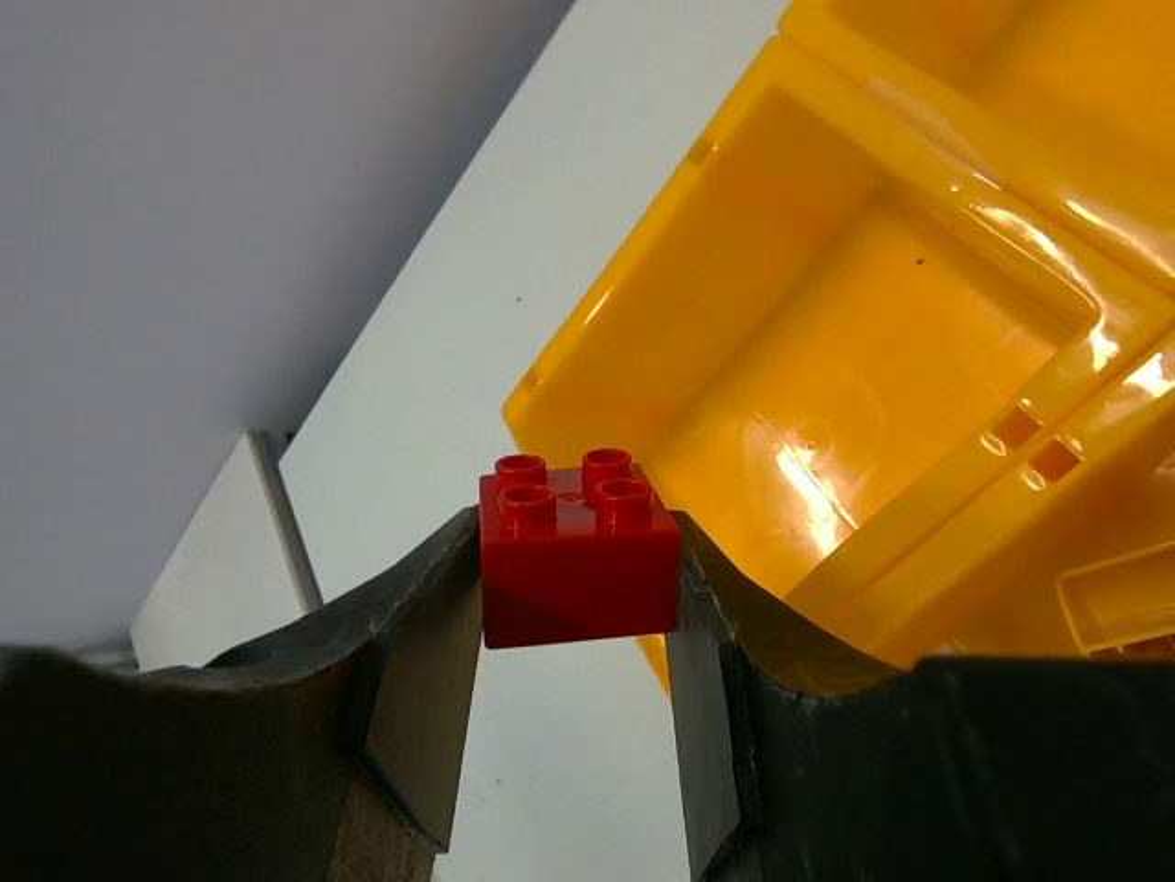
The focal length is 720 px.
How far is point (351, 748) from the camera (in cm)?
6.8
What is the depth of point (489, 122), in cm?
42.3
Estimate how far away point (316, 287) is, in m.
0.46
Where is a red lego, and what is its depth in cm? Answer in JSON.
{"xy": [577, 552], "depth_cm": 11.4}
